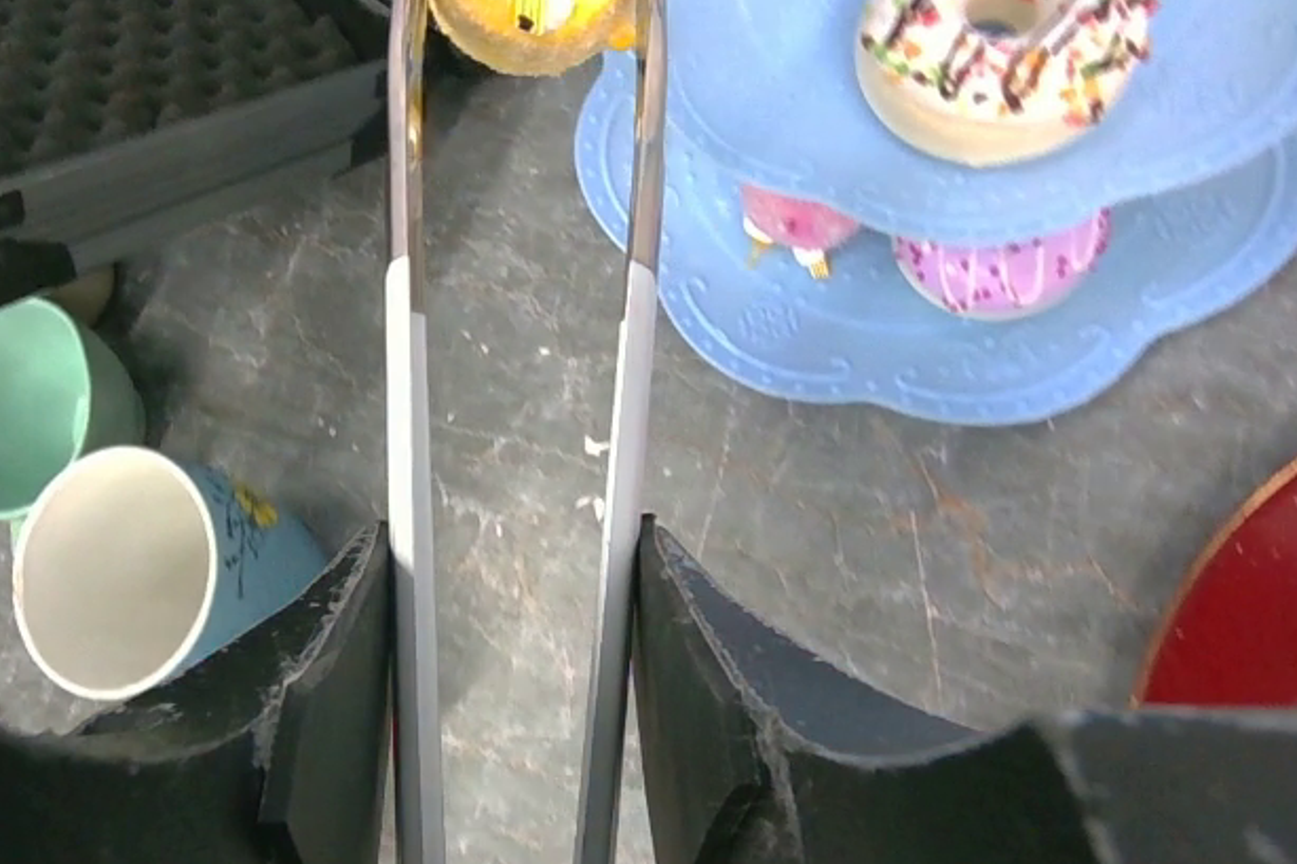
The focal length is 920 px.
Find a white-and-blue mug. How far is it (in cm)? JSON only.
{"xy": [161, 560], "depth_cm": 36.8}
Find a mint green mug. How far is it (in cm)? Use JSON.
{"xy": [30, 398], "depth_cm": 41.5}
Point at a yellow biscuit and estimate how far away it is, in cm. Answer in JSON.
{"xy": [467, 11], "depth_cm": 15.7}
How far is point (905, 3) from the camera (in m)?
0.231
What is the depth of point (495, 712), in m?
0.362
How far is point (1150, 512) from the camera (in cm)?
31.1
